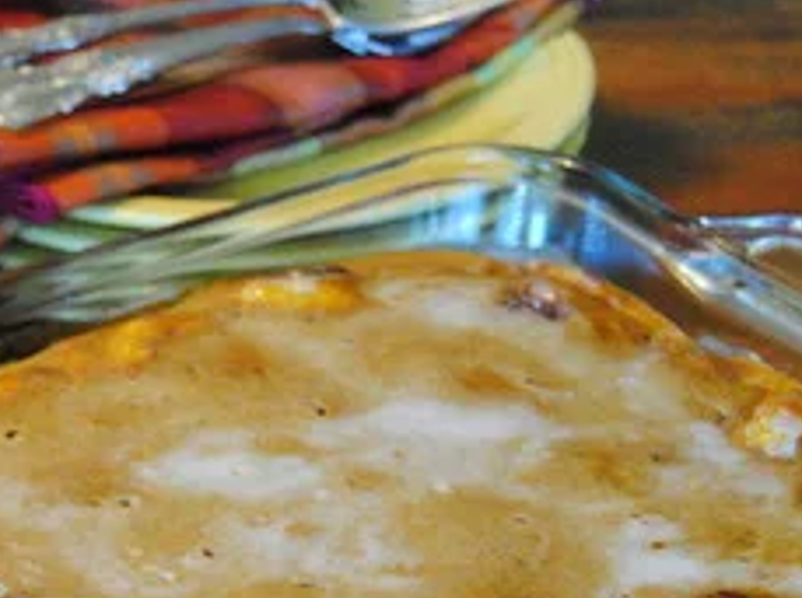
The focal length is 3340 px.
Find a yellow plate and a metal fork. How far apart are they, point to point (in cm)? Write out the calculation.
Yellow plate: at (446, 124), depth ~ 96.6 cm
Metal fork: at (327, 15), depth ~ 97.4 cm
Offset in the image plane ~ 4.7 cm
Depth offset = 97.4 - 96.6 = 0.8 cm
Total distance = sqrt(offset in the image plane**2 + depth offset**2) = sqrt(4.7**2 + 0.8**2) = 4.8 cm
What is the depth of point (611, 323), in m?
0.82
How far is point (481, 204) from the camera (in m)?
0.88
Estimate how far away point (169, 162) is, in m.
0.92
